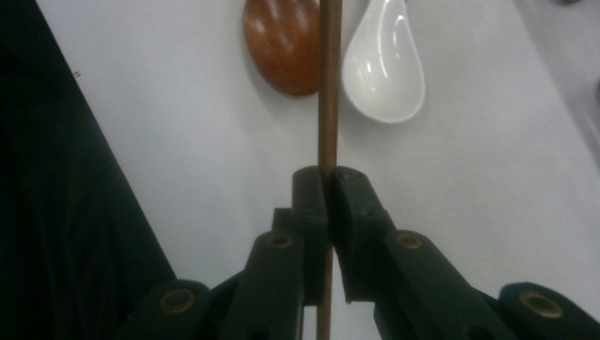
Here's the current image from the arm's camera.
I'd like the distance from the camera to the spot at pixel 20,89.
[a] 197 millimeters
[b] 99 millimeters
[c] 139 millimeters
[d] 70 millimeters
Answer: [a] 197 millimeters
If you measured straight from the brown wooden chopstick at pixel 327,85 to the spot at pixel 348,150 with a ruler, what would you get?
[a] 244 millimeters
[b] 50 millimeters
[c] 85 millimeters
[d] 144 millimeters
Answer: [c] 85 millimeters
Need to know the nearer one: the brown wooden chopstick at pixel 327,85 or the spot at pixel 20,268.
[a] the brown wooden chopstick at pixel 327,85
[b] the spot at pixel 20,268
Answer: [a] the brown wooden chopstick at pixel 327,85
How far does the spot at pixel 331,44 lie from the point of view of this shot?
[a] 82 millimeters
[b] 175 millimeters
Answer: [a] 82 millimeters
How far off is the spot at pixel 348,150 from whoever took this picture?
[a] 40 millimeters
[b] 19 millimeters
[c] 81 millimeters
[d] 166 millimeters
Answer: [d] 166 millimeters
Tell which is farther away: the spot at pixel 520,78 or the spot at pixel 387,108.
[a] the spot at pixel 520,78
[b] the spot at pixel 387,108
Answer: [a] the spot at pixel 520,78
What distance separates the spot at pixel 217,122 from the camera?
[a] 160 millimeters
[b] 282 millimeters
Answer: [a] 160 millimeters
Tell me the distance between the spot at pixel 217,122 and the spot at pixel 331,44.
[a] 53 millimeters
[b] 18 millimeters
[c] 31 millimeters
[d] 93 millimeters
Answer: [d] 93 millimeters
